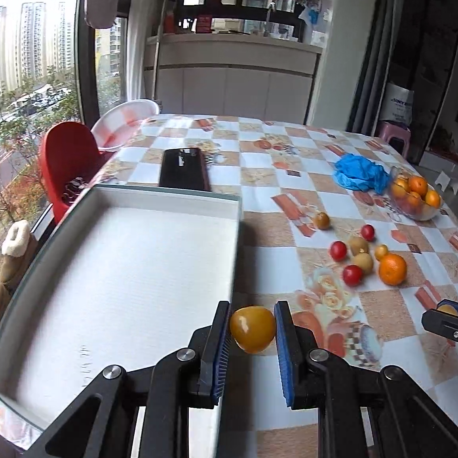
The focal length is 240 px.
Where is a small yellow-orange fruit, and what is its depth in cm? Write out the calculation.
Pixel: (251, 328)
Endpoints: (252, 305), (252, 354)
Span in the image = 354 - 305 = 49 px
Physical span ≈ 2.3 cm
Depth = focal length · physical span / span in the image = 240 · 2.3 / 49 = 11.3 cm
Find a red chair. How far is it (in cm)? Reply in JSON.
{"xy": [66, 161], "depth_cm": 68.6}
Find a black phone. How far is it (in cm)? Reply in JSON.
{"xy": [183, 169], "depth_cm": 38.0}
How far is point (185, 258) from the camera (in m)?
0.257
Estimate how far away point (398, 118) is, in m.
1.432
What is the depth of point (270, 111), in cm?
152.6
